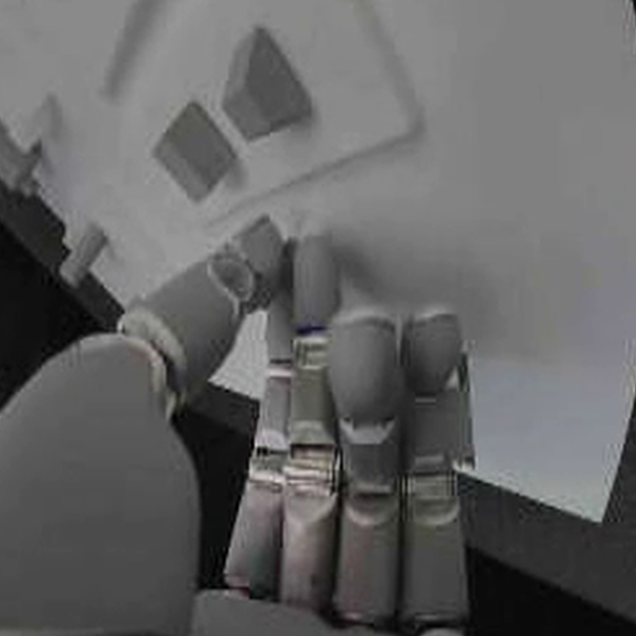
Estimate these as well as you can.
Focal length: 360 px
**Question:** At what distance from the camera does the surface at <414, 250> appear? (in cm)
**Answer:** The camera is separated from the surface at <414, 250> by 11.4 centimetres.

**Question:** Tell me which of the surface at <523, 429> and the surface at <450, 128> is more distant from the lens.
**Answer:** Of the surface at <523, 429> and the surface at <450, 128>, the camera is farther from the surface at <523, 429>.

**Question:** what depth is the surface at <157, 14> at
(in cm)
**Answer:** As far as I can tell, the surface at <157, 14> is 9.0 centimetres from the camera.

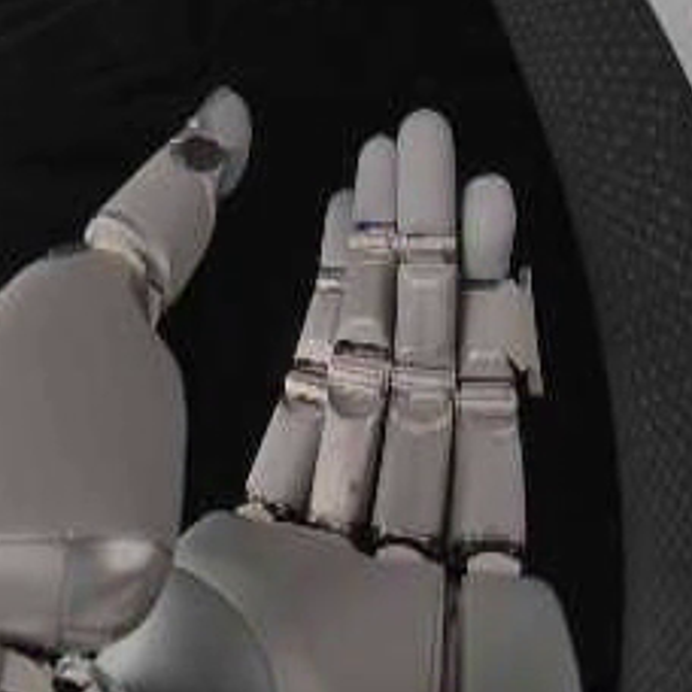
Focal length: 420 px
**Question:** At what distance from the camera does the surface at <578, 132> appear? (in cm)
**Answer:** The camera is separated from the surface at <578, 132> by 23.5 centimetres.

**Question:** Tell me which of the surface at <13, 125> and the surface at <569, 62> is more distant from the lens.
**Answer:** Of the surface at <13, 125> and the surface at <569, 62>, the camera is farther from the surface at <13, 125>.

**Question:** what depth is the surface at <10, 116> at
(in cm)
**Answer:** As far as I can tell, the surface at <10, 116> is 62.3 centimetres from the camera.

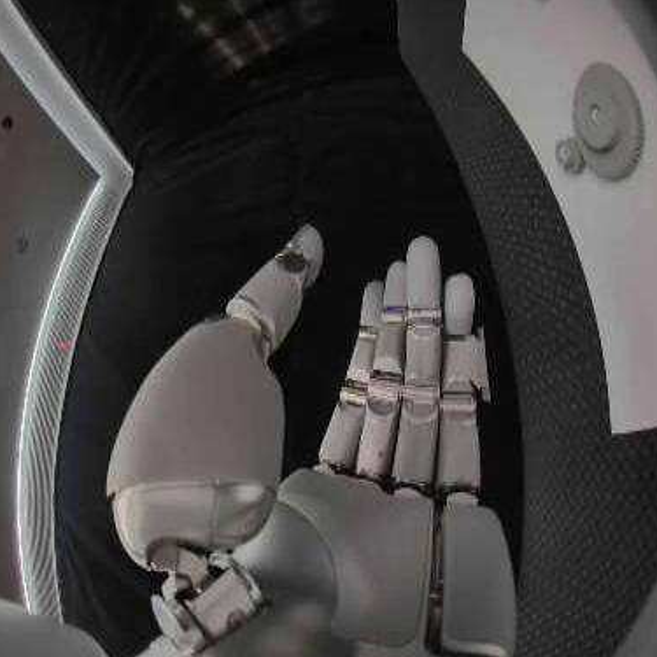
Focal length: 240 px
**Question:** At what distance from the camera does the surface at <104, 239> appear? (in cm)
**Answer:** The camera is separated from the surface at <104, 239> by 105.6 centimetres.

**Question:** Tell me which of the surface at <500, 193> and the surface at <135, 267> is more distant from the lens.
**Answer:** Of the surface at <500, 193> and the surface at <135, 267>, the camera is farther from the surface at <135, 267>.

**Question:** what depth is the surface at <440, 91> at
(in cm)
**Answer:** As far as I can tell, the surface at <440, 91> is 28.9 centimetres from the camera.

